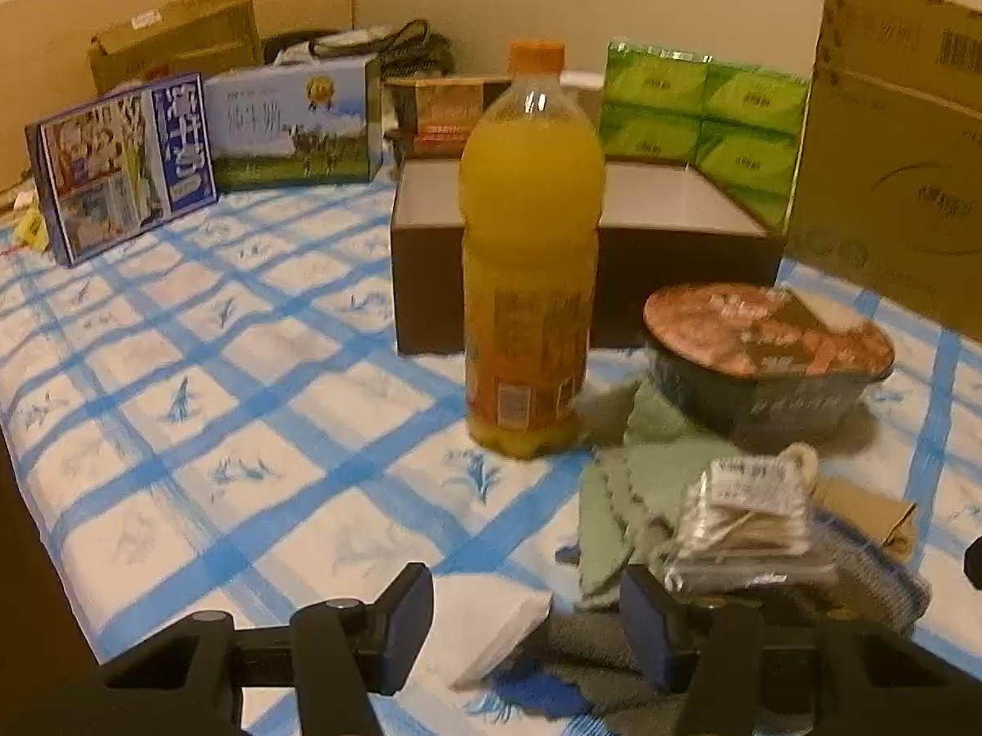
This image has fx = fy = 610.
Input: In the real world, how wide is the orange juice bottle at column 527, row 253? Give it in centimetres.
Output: I'd estimate 8.2 centimetres.
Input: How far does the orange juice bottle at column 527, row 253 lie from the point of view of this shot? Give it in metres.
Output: Around 0.340 metres.
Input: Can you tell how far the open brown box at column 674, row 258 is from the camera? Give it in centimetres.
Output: Around 48.8 centimetres.
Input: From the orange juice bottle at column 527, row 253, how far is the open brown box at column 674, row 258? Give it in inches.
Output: 7.7 inches or so.
